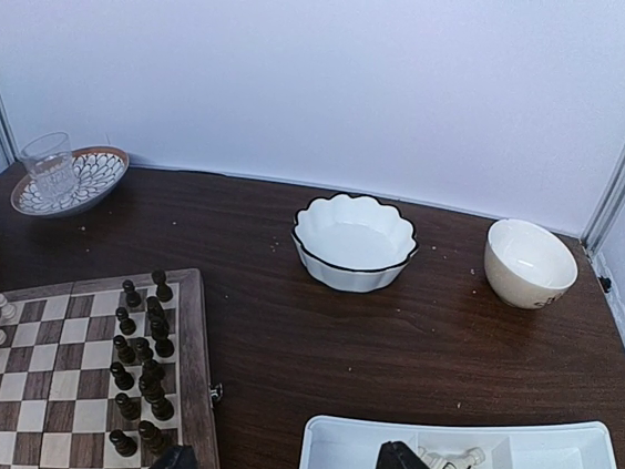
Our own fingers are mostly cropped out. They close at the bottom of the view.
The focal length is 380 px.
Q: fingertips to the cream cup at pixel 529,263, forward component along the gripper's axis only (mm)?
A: I'd say 300 millimetres.
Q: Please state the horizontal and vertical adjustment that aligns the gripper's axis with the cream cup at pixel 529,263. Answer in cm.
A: The sideways and vertical offset from the gripper's axis to the cream cup at pixel 529,263 is 30.2 centimetres right and 7.1 centimetres down.
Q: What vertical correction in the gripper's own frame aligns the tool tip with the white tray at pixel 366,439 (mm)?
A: The up/down offset of the white tray at pixel 366,439 from the tool axis, in the gripper's frame, is 142 millimetres down.
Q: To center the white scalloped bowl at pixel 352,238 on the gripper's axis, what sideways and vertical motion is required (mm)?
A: The gripper should go 83 millimetres right and 66 millimetres down.
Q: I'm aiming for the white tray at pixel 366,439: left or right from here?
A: My answer: right.
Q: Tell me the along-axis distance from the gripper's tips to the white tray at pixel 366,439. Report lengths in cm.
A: 12.4 centimetres more.
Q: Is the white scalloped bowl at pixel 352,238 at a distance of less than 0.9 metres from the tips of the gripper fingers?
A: yes
